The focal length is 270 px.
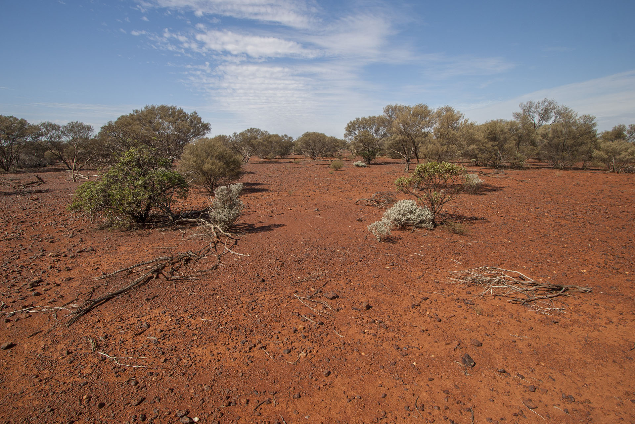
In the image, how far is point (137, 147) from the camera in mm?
7035

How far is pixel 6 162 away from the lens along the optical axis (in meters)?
21.4

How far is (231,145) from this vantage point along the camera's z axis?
29.9 meters

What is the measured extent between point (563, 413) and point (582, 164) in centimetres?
2775

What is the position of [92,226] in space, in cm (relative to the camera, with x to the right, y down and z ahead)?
(-580, 38, 689)

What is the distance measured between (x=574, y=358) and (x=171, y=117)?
2549 centimetres

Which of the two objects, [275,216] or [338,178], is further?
[338,178]

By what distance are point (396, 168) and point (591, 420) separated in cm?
1985

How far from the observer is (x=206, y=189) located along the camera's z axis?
12.8 meters

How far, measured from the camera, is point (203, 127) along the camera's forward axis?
78.7 feet

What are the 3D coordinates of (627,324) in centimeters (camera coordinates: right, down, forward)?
(383, 139, 329)

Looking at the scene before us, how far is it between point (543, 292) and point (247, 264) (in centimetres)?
482

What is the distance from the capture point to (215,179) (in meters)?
12.5

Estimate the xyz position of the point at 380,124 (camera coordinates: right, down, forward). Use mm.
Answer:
(6948, -9724, 29656)

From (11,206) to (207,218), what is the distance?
6.50 meters

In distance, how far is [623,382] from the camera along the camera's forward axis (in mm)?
2523

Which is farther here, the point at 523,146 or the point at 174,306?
the point at 523,146

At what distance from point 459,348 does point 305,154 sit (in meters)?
37.7

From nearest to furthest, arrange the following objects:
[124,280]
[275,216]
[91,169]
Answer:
1. [124,280]
2. [275,216]
3. [91,169]

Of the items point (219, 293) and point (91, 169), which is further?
point (91, 169)

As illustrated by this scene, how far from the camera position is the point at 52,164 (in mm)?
27125

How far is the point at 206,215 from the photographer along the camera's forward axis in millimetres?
7969

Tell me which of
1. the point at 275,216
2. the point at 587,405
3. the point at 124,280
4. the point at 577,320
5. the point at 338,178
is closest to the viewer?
the point at 587,405
